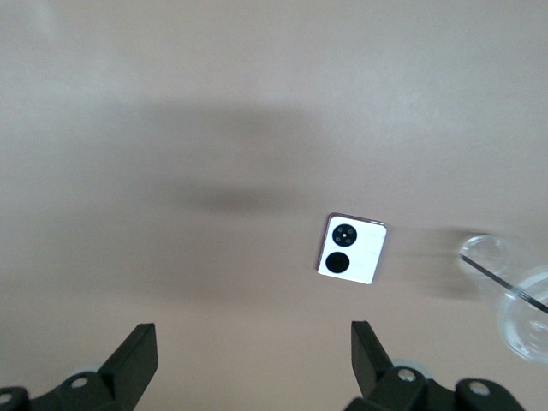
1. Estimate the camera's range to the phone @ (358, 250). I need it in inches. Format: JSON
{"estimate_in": 17}
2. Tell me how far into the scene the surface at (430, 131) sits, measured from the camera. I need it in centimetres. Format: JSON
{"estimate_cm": 39}
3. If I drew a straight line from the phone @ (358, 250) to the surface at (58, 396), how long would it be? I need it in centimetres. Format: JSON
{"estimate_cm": 38}
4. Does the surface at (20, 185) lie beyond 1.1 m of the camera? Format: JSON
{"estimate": false}
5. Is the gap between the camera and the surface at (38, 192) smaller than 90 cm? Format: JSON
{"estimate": true}
